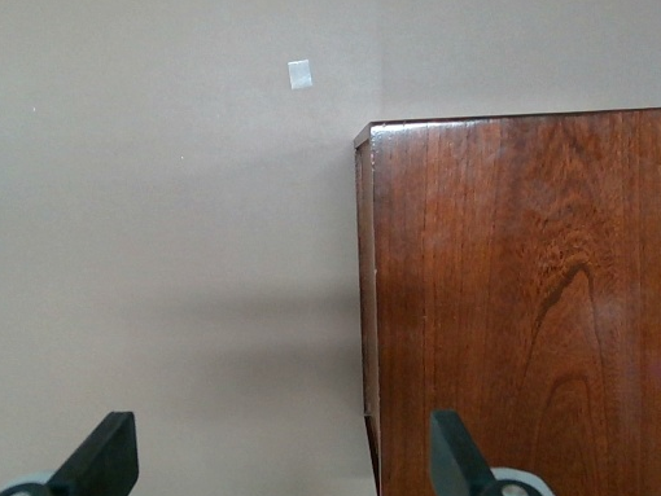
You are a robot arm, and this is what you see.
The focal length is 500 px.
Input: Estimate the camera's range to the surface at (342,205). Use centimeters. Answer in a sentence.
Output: I'd say 59 cm.
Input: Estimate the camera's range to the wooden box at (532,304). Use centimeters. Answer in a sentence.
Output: I'd say 40 cm.
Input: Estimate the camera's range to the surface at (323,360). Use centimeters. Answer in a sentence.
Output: I'd say 62 cm.
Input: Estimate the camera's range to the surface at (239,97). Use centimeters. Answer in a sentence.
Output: I'd say 57 cm.
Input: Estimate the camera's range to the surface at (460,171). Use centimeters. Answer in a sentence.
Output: I'd say 38 cm.
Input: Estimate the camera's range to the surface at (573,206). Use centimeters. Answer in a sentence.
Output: I'd say 39 cm.
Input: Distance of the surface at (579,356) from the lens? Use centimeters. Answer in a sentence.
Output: I'd say 40 cm.
